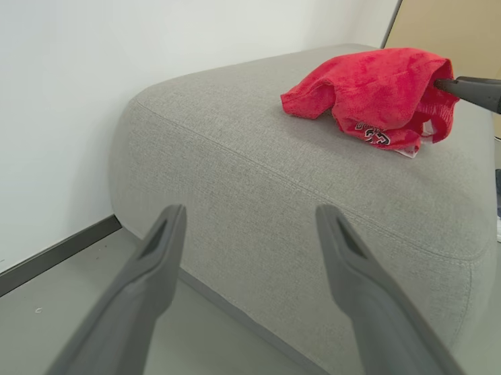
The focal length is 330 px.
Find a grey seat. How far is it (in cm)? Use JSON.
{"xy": [298, 191], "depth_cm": 37.3}
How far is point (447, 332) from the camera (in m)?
0.336
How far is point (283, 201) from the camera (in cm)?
37.8
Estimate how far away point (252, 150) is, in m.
0.403
